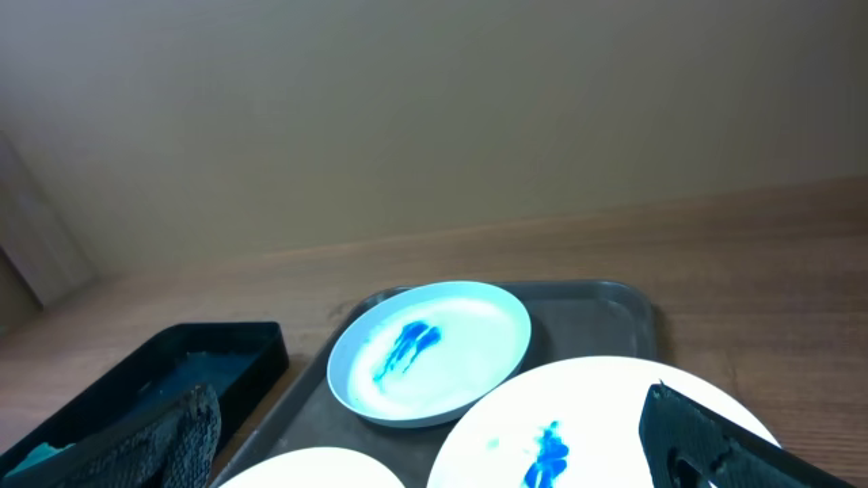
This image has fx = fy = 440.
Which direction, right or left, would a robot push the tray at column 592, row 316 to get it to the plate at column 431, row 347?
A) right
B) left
B)

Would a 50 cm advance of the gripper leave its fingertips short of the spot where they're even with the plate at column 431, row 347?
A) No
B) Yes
A)

